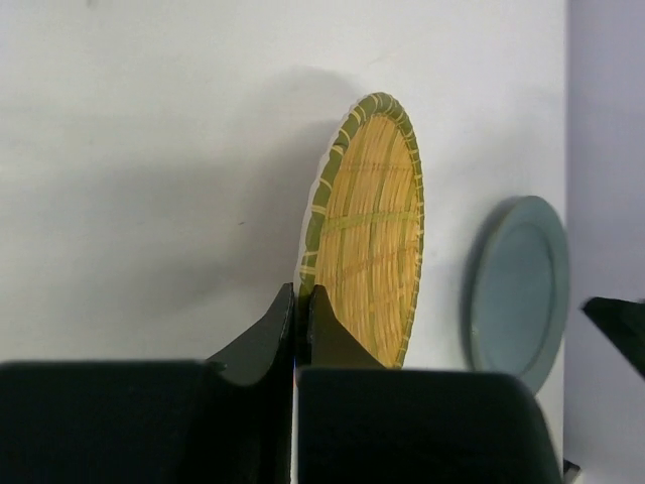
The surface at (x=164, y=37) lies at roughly 18.1 cm from the camera.
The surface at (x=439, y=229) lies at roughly 32.6 cm from the camera.
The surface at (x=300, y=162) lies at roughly 23.4 cm from the camera.
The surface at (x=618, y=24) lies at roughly 46.1 cm from the camera.
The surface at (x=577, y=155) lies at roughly 51.6 cm from the camera.
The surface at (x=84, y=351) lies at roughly 16.8 cm from the camera.
